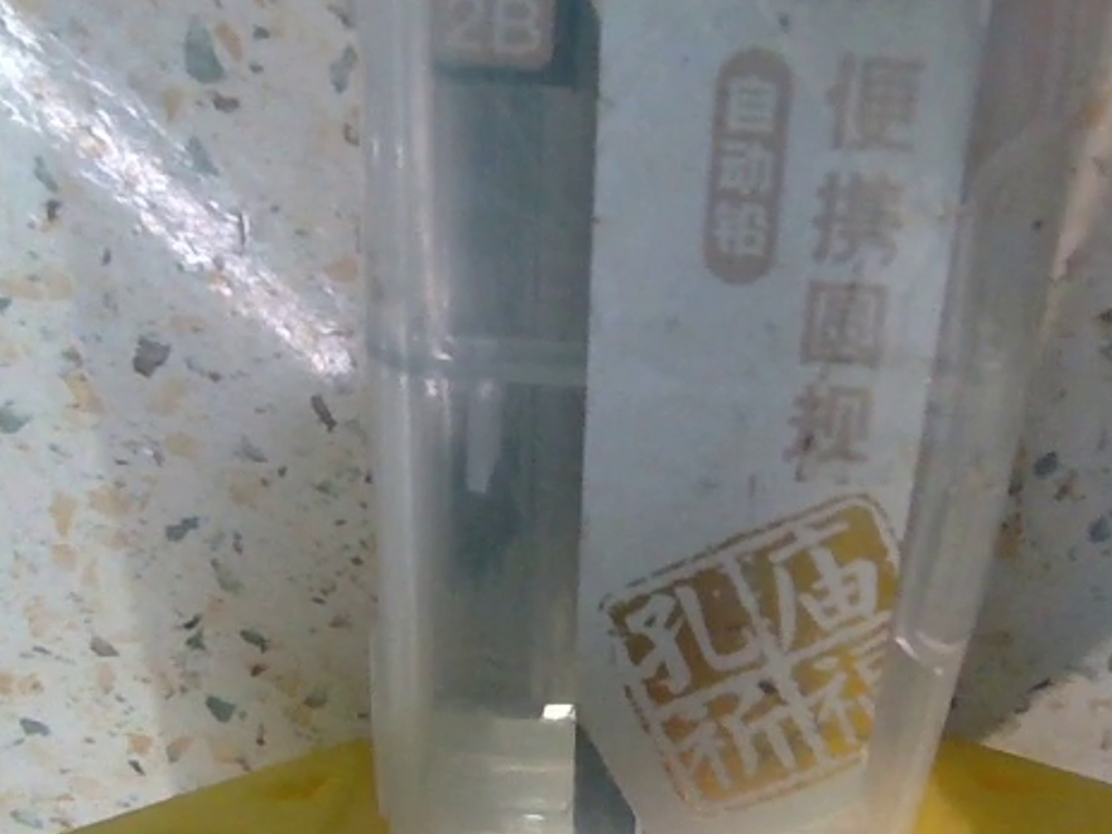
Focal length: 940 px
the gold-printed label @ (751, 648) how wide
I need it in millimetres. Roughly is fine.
22 millimetres

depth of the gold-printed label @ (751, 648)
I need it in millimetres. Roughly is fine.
74 millimetres

